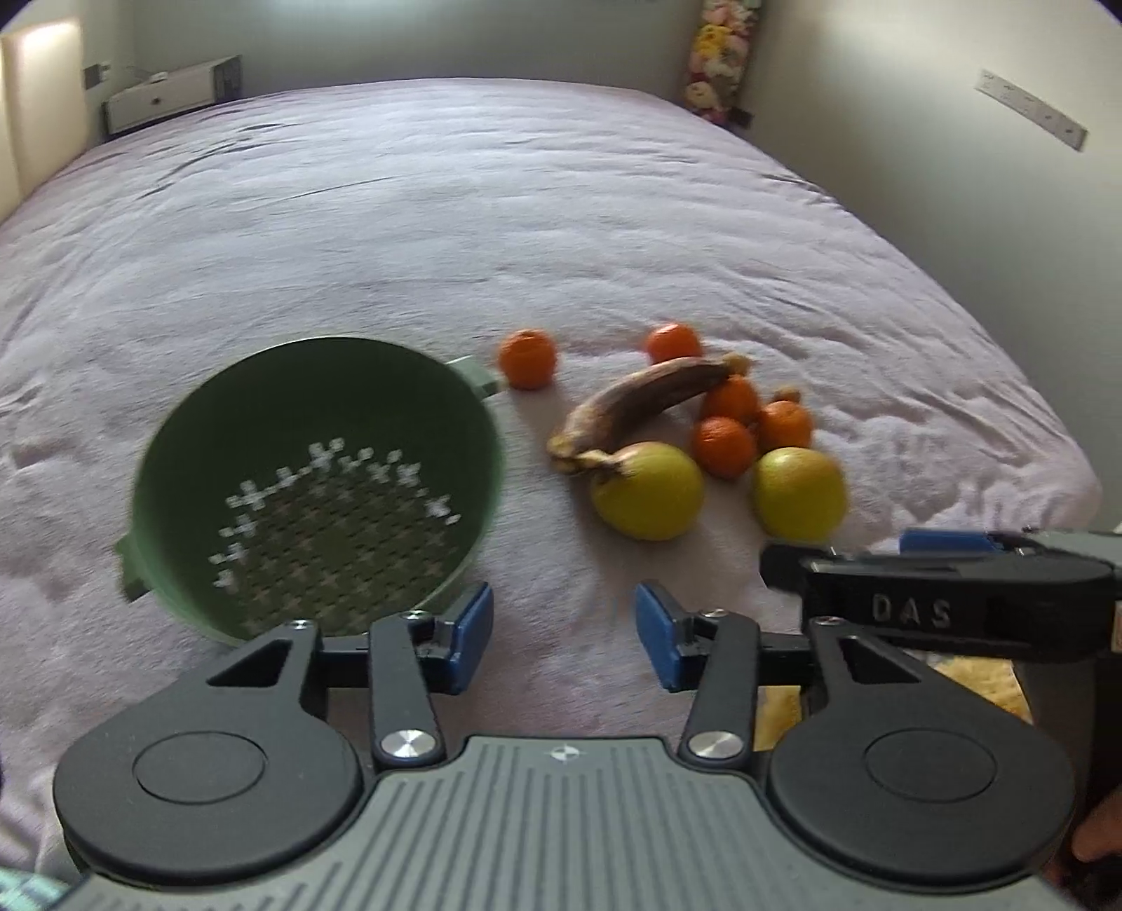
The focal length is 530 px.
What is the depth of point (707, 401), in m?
0.38
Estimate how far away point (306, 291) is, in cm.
44.2
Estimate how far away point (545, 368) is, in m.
0.39
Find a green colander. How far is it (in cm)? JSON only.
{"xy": [325, 482], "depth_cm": 31.6}
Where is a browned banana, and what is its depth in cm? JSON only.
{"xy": [632, 400], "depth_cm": 35.9}
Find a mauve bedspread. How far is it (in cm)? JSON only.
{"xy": [438, 219], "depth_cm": 56.0}
